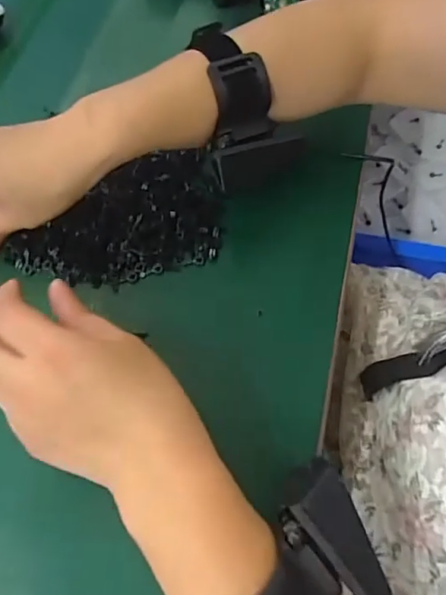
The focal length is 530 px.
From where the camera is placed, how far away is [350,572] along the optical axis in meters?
0.266

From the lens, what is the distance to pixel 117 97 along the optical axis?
0.305m

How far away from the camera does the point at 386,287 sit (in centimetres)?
50.8

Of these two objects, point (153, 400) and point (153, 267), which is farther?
point (153, 267)

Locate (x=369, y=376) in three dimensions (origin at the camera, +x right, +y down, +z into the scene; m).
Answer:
(0.118, 0.061, 0.443)

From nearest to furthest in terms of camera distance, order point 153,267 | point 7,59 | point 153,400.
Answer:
point 153,400 < point 153,267 < point 7,59

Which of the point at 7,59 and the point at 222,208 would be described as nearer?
the point at 222,208

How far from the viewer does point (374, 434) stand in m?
0.426

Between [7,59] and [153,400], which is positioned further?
[7,59]

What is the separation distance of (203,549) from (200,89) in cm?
24.2

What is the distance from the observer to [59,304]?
0.287 metres

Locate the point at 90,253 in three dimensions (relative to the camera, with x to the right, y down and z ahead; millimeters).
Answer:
(-91, -32, 361)

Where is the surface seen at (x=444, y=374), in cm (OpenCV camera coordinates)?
(15.1, 5.0, 37.2)

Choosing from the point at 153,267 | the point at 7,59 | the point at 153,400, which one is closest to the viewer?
the point at 153,400

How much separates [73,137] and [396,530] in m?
0.322

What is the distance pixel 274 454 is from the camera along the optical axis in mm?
369

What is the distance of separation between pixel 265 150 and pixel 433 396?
201 millimetres

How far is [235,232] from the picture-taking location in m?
0.377

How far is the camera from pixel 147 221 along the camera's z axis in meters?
0.372

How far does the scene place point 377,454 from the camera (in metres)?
0.410

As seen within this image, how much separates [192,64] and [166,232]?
4.50 inches

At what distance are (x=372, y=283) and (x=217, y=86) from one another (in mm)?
267

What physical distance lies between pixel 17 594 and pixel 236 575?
0.133 m
